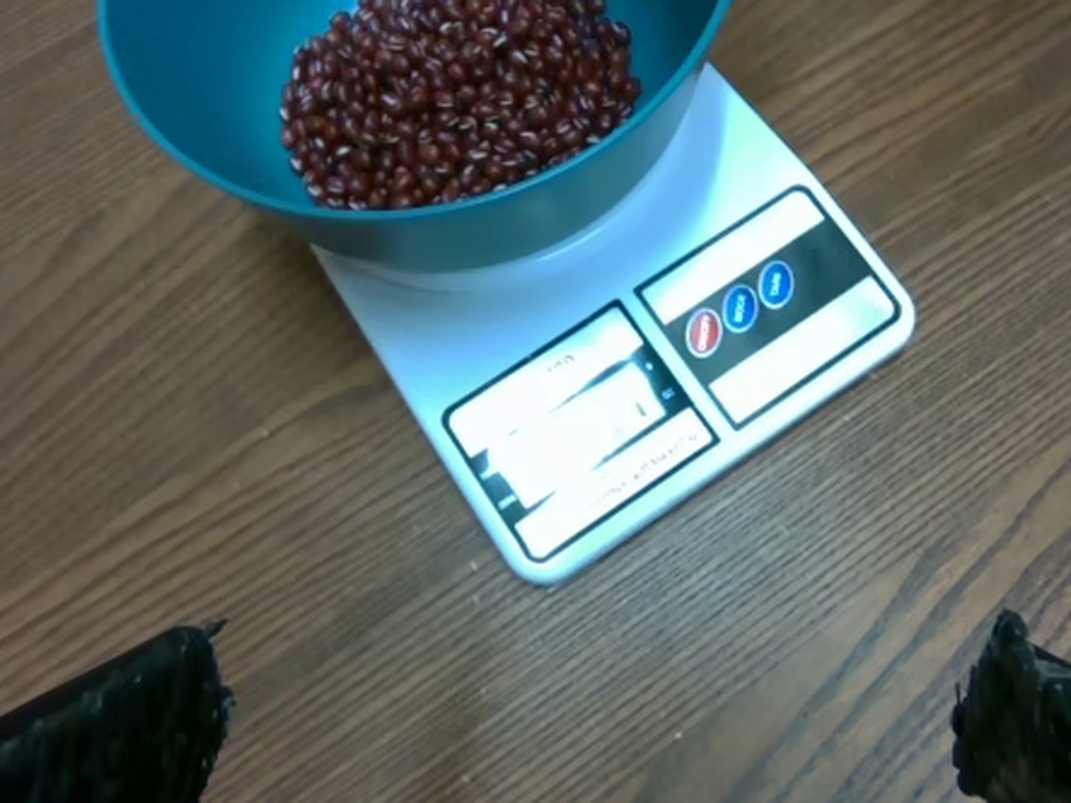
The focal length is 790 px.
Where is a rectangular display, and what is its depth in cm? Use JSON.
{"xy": [586, 426], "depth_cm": 24.4}
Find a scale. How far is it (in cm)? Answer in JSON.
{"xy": [608, 361], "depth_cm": 24.9}
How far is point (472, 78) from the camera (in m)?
0.246
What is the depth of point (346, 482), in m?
0.261
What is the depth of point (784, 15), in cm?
31.2
